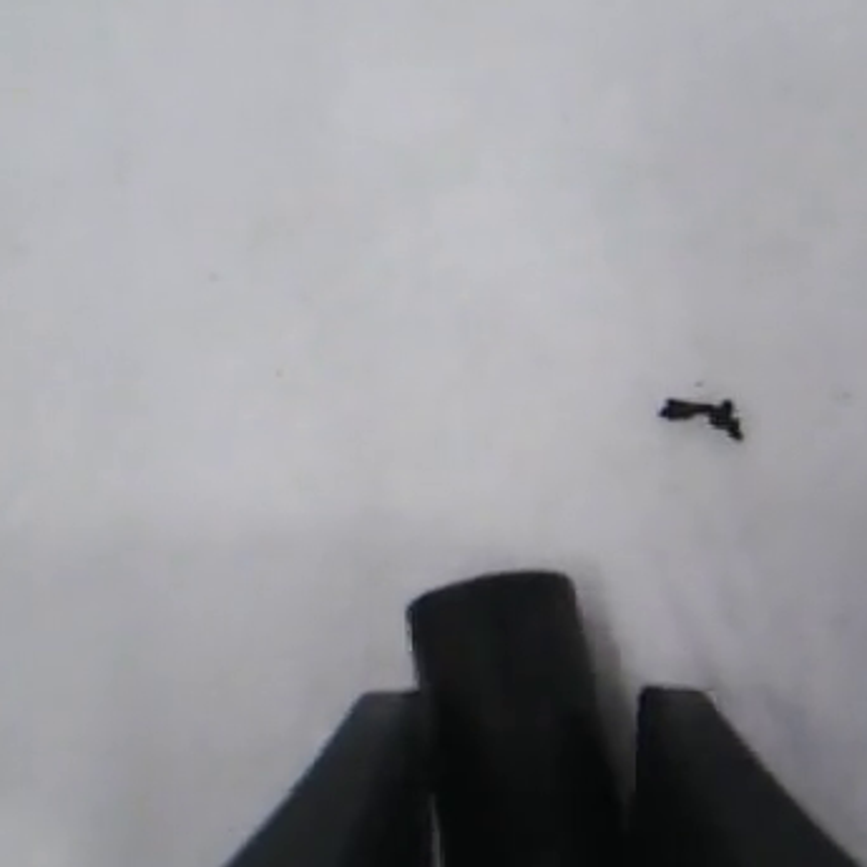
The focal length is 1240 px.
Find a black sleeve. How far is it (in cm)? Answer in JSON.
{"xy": [506, 652], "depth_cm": 10.9}
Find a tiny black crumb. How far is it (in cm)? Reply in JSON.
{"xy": [707, 413], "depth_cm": 13.2}
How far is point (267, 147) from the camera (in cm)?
16.0
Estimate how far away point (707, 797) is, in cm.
9.4
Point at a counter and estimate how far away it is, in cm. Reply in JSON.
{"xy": [466, 209], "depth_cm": 14.9}
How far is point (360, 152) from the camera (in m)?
0.155
